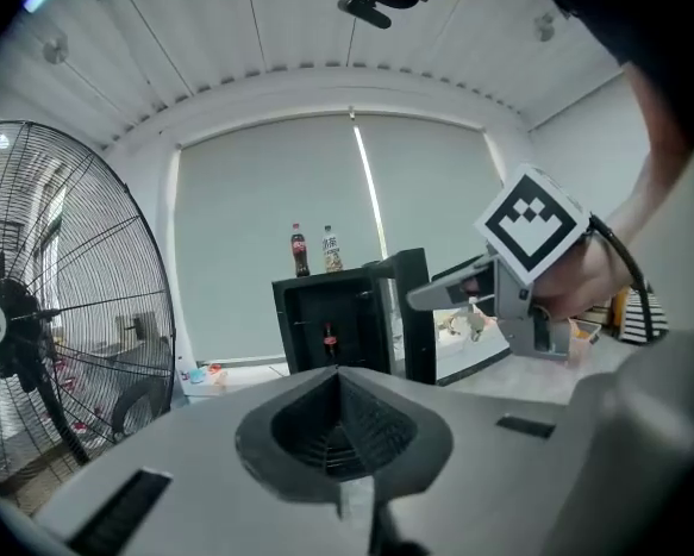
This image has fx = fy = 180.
the point at (216, 182) further from lens than the point at (350, 336)
Write 1 for yes and 0 for no.

1

From where this photo was taken, how far away is the point at (331, 127), in feet?

4.6

What's the length of the vector from the point at (331, 127) to the point at (350, 336), in feet?

5.8

Looking at this photo, what's the depth of the point at (462, 356), in feet?

4.4

What distance separates the point at (483, 328) from the camera, in feet?

4.5

How much distance separates the camera from the point at (463, 139), in feet?

5.3

Tell me the distance between the camera and the point at (477, 248). Give it in feet.

5.3

